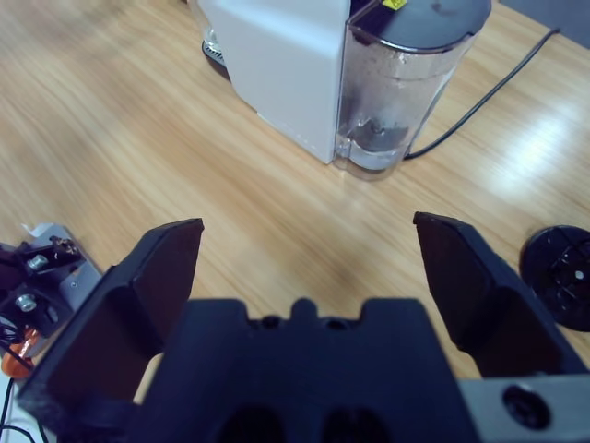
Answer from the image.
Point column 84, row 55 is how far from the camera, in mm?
429mm
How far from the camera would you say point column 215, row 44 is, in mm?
383mm
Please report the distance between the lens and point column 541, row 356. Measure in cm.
6.1cm
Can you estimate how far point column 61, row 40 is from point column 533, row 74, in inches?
29.5in
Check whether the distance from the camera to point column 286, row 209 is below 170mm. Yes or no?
No
